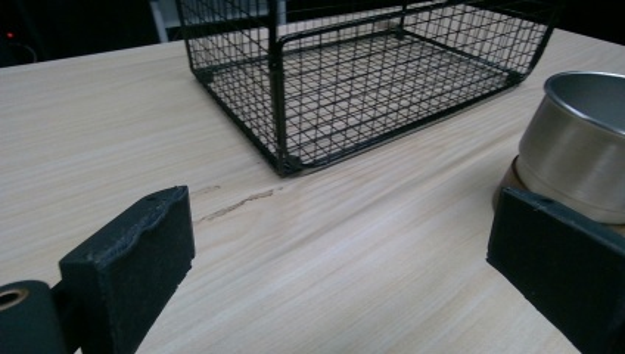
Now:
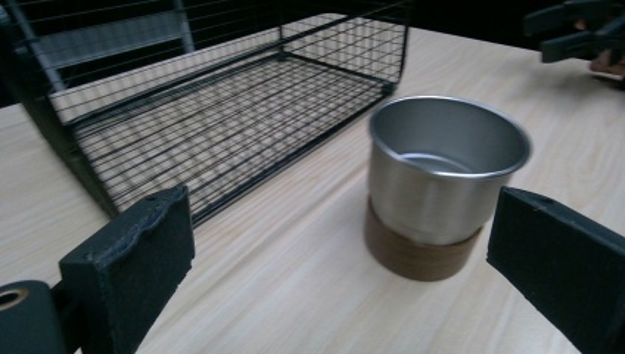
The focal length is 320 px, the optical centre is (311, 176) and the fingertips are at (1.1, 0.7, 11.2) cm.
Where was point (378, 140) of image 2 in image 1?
[558, 99]
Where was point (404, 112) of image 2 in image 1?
[578, 85]
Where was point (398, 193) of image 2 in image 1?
[565, 156]
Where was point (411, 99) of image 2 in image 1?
[587, 74]
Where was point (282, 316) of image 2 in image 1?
[414, 256]
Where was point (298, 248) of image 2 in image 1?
[427, 203]
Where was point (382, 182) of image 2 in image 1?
[548, 142]
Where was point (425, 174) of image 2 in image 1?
[612, 134]
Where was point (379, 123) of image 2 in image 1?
[556, 87]
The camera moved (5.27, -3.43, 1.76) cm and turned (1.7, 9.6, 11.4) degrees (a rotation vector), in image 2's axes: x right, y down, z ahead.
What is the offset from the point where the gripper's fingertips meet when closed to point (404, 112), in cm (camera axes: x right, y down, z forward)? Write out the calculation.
In image 1: (578, 85)
Lens distortion: small
Corrected for the turn = (578, 85) rotated by (-1.7, -9.6, -11.4) degrees = (477, 64)
Shift in x = 477 - 404 = 73 px
Pixels from centre = 477 - 311 = 166 px
Depth = (focal length × move right - pixels from centre × move ahead) / shift = (320 × 5.27 - 166 × 1.76) / 73 = (1686.4 - 292.16) / 73 = 1394.24 / 73 = 19.1 cm
Right of the camera = (x - centre x) × depth / focal length = (404 - 311) × 19.1 / 320 = 5.6 cm
Down from the camera = (y - centre y) × depth / focal length = (112 - 176) × 19.1 / 320 = -3.8 cm
From the fingertips = (right, down, depth) - fingertips = (5.6, -3.8, 19.1) - (1.1, 0.7, 11.2) = (4.5, -4.5, 7.9) cm
Between the fingers? no
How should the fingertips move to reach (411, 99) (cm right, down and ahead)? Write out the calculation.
In image 1: (587, 74)
Lens distortion: small
Corrected for the turn = (587, 74) rotated by (-1.7, -9.6, -11.4) degrees = (482, 54)
Shift in x = 482 - 411 = 71 px
Pixels from centre = 482 - 311 = 171 px
Depth = (focal length × move right - pixels from centre × move ahead) / shift = (320 × 5.27 - 171 × 1.76) / 71 = (1686.4 - 300.96) / 71 = 1385.44 / 71 = 19.5 cm
Right of the camera = (x - centre x) × depth / focal length = (411 - 311) × 19.5 / 320 = 6.1 cm
Down from the camera = (y - centre y) × depth / focal length = (99 - 176) × 19.5 / 320 = -4.7 cm
From the fingertips = (right, down, depth) - fingertips = (6.1, -4.7, 19.5) - (1.1, 0.7, 11.2) = (5.0, -5.4, 8.3) cm
Between the fingers? no
